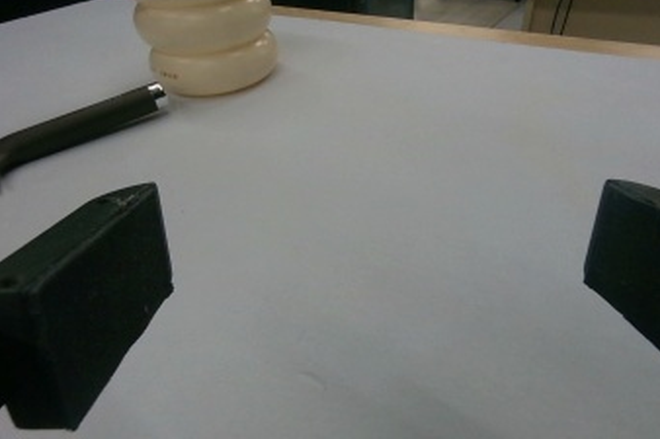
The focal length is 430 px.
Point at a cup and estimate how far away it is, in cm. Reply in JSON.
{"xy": [204, 30], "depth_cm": 29.3}
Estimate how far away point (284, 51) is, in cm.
40.0
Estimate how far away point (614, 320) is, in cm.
14.8
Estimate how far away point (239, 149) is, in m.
0.263
